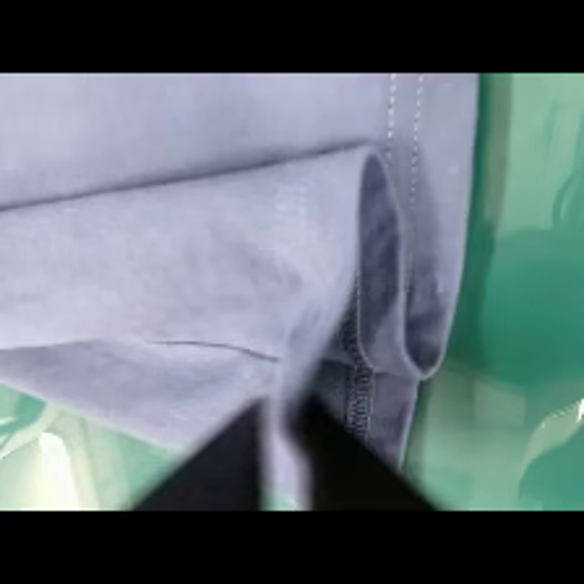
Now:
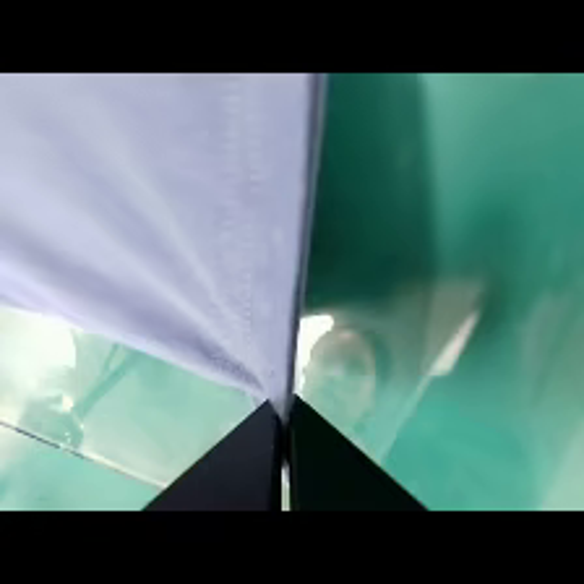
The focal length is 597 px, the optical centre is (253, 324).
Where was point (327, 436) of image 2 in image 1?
on the gripper
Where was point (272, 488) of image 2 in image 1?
on the gripper
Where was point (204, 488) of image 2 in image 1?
on the gripper
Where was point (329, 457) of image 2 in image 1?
on the gripper
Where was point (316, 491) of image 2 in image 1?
on the gripper
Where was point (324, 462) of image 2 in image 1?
on the gripper
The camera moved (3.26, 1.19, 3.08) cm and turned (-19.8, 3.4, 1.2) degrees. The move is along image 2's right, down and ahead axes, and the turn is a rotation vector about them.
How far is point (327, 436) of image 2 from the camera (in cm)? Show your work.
Same point in image 1: it moves with the camera, so can't triangulate
Estimated depth: about 13.4 cm
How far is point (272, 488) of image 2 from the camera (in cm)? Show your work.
Same point in image 1: it moves with the camera, so can't triangulate
Estimated depth: about 11.2 cm
